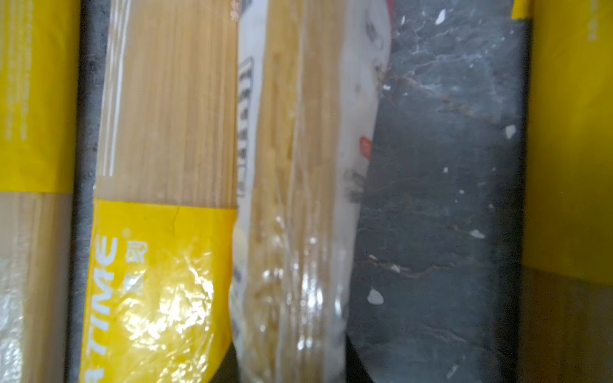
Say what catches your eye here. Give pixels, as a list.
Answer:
- red bag (291, 232)

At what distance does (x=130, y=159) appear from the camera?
0.102m

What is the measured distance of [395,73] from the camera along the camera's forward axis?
0.110 meters

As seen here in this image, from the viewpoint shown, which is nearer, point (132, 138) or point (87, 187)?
point (132, 138)

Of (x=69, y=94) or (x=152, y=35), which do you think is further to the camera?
(x=69, y=94)

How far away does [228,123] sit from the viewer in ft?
0.335

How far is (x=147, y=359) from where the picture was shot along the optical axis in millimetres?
95

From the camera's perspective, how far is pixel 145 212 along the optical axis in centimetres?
9.9

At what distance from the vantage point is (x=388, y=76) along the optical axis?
0.110 m

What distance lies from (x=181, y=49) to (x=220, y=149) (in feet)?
0.157

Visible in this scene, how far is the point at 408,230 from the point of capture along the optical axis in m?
0.106

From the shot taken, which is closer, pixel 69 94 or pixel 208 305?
pixel 208 305

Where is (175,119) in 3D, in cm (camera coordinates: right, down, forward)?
(-5.6, -3.2, 10.1)

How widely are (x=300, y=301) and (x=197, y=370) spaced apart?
7.6 cm

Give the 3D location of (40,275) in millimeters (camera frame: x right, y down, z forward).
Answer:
(-139, 44, 118)

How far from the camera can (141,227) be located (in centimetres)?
9.9

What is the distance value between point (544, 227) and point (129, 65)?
19.8 cm

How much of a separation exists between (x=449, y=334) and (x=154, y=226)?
146mm
